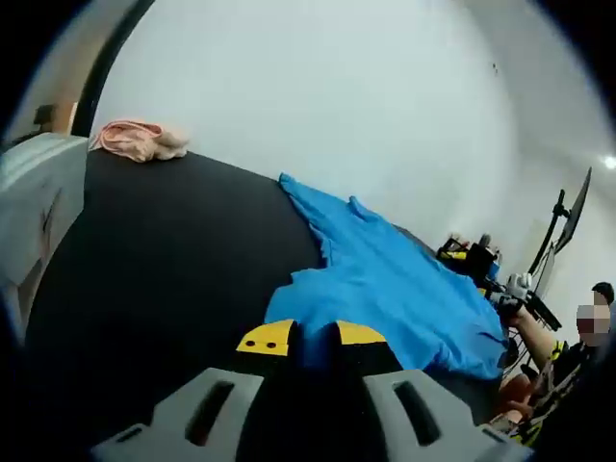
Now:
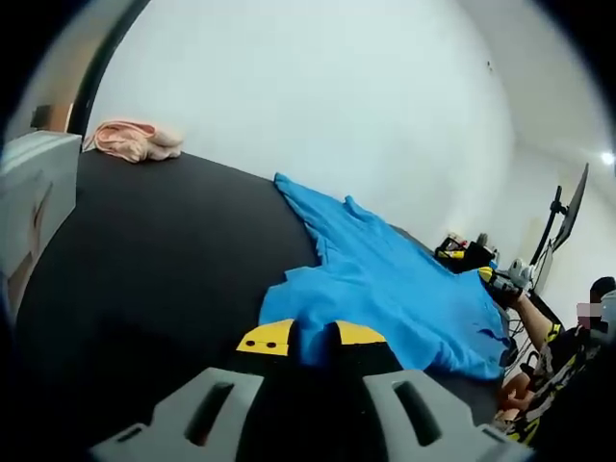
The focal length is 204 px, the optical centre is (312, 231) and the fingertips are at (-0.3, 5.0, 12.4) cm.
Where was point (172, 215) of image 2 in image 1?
[180, 218]
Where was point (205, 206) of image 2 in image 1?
[212, 209]
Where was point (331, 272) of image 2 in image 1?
[335, 274]
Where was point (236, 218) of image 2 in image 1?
[243, 222]
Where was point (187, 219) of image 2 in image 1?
[194, 223]
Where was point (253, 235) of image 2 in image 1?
[261, 239]
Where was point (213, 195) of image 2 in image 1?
[219, 197]
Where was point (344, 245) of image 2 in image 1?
[347, 246]
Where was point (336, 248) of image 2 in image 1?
[340, 249]
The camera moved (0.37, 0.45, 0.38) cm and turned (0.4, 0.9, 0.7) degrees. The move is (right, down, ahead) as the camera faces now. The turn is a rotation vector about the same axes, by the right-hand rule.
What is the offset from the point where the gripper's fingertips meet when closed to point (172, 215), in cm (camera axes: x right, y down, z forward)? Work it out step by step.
Same point in image 1: (180, 218)
Lens distortion: too large to triangulate
Depth ≈ 17.2 cm
Right of the camera ≈ -14.2 cm
Down from the camera ≈ -1.7 cm
From the fingertips = (right, down, depth) − fingertips = (-14.2, -1.7, 17.2) − (-0.3, 5.0, 12.4) = (-13.9, -6.7, 4.8) cm
Between the fingers? no
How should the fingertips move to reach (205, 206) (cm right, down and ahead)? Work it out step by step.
Same point in image 1: (212, 209)
Lens distortion: small
With the camera's turn undone = (212, 209) rotated by (-0.4, -0.9, -0.7) degrees = (208, 212)
Shift in y = 212 − 206 = 6 px, too small to triangulate
Depth ≈ 22.7 cm
Right of the camera ≈ -13.3 cm
Down from the camera ≈ -3.1 cm
From the fingertips = (right, down, depth) − fingertips = (-13.3, -3.1, 22.7) − (-0.3, 5.0, 12.4) = (-13.0, -8.1, 10.3) cm
Between the fingers? no
